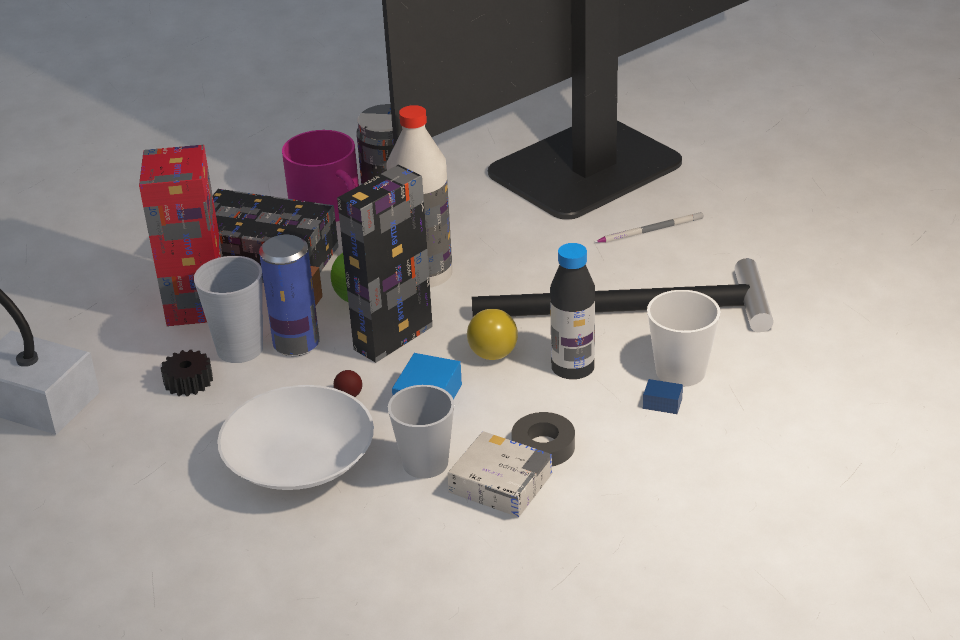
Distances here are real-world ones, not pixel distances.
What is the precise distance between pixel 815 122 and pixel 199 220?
0.885 m

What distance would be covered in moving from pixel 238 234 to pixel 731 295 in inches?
22.91

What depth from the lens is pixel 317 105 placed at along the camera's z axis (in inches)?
87.49

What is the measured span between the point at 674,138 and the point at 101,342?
32.15 inches

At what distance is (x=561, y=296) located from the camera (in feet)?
5.360

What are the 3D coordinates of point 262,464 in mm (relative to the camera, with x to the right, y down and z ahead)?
(-223, 148, 1595)

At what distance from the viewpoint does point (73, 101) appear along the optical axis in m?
2.261

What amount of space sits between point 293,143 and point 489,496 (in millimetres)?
652

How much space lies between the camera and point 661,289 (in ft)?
5.840

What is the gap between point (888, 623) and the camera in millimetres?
1394

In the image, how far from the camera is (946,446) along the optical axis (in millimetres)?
1583

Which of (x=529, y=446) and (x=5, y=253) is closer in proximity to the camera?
(x=529, y=446)

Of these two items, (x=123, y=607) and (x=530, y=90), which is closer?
(x=123, y=607)

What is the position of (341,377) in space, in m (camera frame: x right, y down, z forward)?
(-0.148, 0.062, 1.665)

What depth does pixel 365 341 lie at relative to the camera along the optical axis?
5.658 ft

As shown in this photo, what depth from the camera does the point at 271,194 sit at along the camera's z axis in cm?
203.0

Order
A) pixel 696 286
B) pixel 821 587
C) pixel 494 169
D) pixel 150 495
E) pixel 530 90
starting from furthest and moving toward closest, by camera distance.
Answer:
pixel 494 169, pixel 530 90, pixel 696 286, pixel 150 495, pixel 821 587

